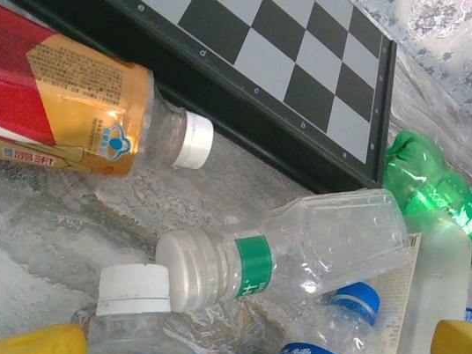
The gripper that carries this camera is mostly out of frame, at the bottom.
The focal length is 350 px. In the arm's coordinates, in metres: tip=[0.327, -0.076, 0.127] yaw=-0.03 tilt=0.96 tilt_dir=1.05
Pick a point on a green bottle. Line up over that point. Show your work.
Green bottle: at (422, 182)
Spot straight below the gripper: (173, 342)
Gap right in the picture ≈ 0.203 m
Gap up in the picture ≈ 0.123 m
Picture right, in the arm's axes = (cos(yaw), sin(yaw)) = (cos(-0.03), sin(-0.03)) = (1.000, -0.030)
Picture up, in the arm's axes = (-sin(yaw), cos(yaw)) = (0.030, 1.000)
Move = gap right × picture right + gap up × picture up = 0.203 × (1.000, -0.030) + 0.123 × (0.030, 1.000) = (0.207, 0.117) m
Target = tip + move = (0.327, -0.076) + (0.207, 0.117) = (0.534, 0.041) m
Length of the move = √(0.207² + 0.117²) = 0.238 m
Lined up to begin with (within 0.02 m)? 0.238 ≥ 0.02, so no
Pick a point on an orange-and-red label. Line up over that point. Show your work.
Orange-and-red label: at (52, 103)
Spot straight below the gripper: (173, 342)
Gap right in the picture ≈ -0.061 m
Gap up in the picture ≈ 0.089 m
Picture right, in the arm's axes = (cos(yaw), sin(yaw)) = (cos(-0.03), sin(-0.03)) = (1.000, -0.030)
Picture up, in the arm's axes = (-sin(yaw), cos(yaw)) = (0.030, 1.000)
Move = gap right × picture right + gap up × picture up = -0.061 × (1.000, -0.030) + 0.089 × (0.030, 1.000) = (-0.058, 0.091) m
Target = tip + move = (0.327, -0.076) + (-0.058, 0.091) = (0.269, 0.015) m
Length of the move = √((-0.058)² + 0.091²) = 0.108 m
Lined up to begin with (within 0.02 m)? 0.108 ≥ 0.02, so no
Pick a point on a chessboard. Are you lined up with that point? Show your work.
Chessboard: at (309, 62)
Spot straight below the gripper: (173, 342)
Gap right in the picture ≈ 0.089 m
Gap up in the picture ≈ 0.195 m
Picture right, in the arm's axes = (cos(yaw), sin(yaw)) = (cos(-0.03), sin(-0.03)) = (1.000, -0.030)
Picture up, in the arm's axes = (-sin(yaw), cos(yaw)) = (0.030, 1.000)
Move = gap right × picture right + gap up × picture up = 0.089 × (1.000, -0.030) + 0.195 × (0.030, 1.000) = (0.095, 0.192) m
Target = tip + move = (0.327, -0.076) + (0.095, 0.192) = (0.422, 0.116) m
Length of the move = √(0.095² + 0.192²) = 0.214 m
Lined up (within 0.02 m)? 0.214 ≥ 0.02, so no
